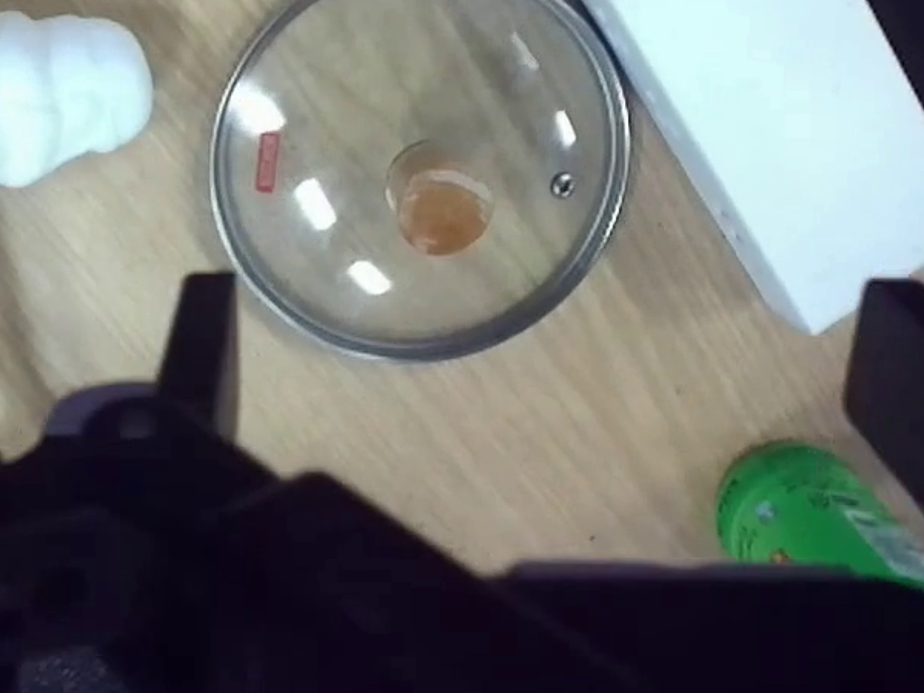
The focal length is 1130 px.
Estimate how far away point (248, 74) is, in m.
0.46
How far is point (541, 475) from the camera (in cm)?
52.9
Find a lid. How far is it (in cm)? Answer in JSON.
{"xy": [421, 134], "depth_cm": 46.9}
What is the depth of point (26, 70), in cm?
38.8
